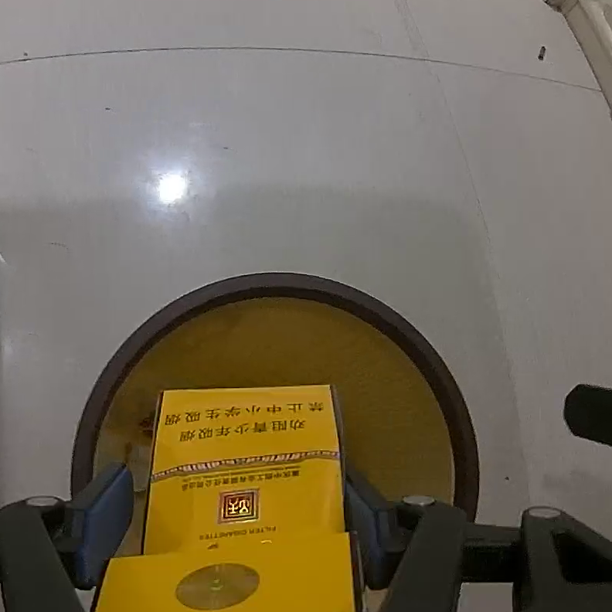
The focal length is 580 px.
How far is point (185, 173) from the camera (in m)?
0.641
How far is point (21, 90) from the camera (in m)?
0.632
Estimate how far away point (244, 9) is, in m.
0.714
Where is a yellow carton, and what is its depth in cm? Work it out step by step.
Location: (243, 463)
Opposite edges: (150, 472), (342, 466)
Apparent size = √((342 − 150)² + (472 − 466)²) = 192 px
Physical size ≈ 5.0 cm
Distance = focal length × physical size ÷ apparent size = 580 × 5.0 ÷ 192 = 15.1 cm
